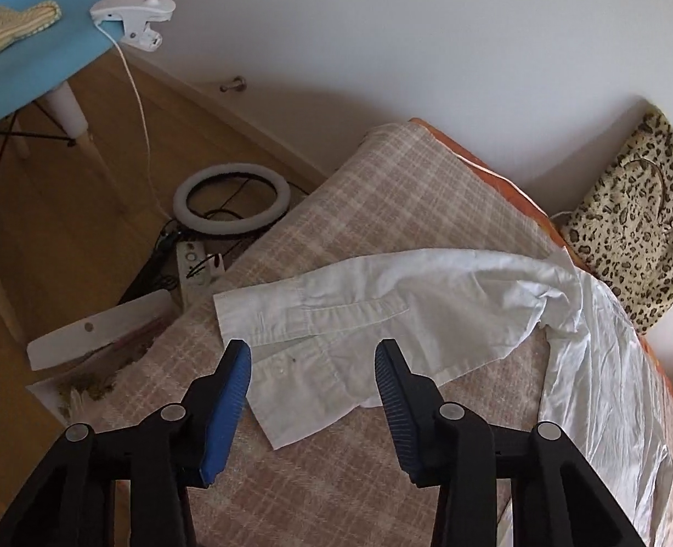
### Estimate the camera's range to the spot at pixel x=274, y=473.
approximately 16.9cm

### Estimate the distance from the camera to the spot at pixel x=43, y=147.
approximately 59.7cm

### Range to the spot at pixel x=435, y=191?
approximately 40.3cm

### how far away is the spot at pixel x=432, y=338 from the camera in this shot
approximately 26.4cm

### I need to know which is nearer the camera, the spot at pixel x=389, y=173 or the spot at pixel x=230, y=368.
the spot at pixel x=230, y=368

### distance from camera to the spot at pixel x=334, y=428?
approximately 19.8cm

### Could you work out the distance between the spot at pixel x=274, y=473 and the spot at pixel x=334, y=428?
approximately 4.8cm

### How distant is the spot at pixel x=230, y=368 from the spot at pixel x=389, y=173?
approximately 33.7cm

